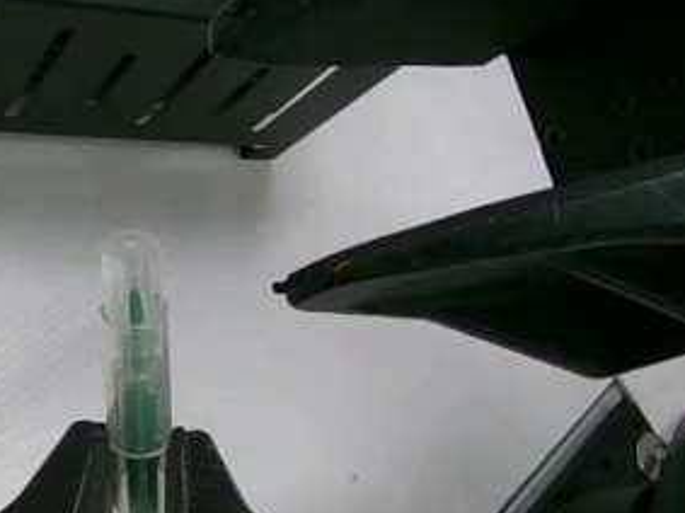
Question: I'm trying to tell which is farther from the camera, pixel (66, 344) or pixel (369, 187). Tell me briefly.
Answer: Seen from the camera, of pixel (66, 344) and pixel (369, 187) the further one is pixel (369, 187).

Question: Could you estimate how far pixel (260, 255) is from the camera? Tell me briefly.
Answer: Pixel (260, 255) lies at roughly 50.0 cm from the camera.

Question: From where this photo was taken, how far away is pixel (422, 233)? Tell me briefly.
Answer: The z-distance from the camera to pixel (422, 233) is 13.5 cm.

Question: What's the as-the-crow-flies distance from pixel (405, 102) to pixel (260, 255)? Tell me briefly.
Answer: distance from pixel (405, 102) to pixel (260, 255) is roughly 15.1 cm

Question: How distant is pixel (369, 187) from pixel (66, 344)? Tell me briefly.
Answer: Taking depth into account, pixel (66, 344) and pixel (369, 187) are 20.9 cm apart.

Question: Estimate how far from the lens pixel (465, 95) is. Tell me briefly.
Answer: The camera is separated from pixel (465, 95) by 62.4 cm.

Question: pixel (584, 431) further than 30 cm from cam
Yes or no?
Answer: Yes

